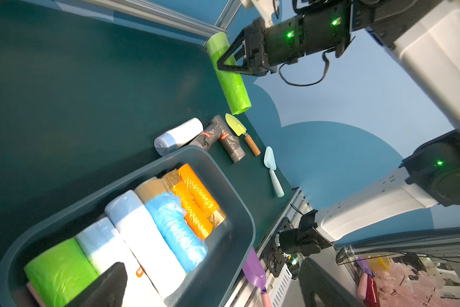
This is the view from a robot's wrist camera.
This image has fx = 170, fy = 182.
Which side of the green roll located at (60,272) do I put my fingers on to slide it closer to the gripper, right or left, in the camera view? left
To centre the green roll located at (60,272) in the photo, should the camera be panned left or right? left
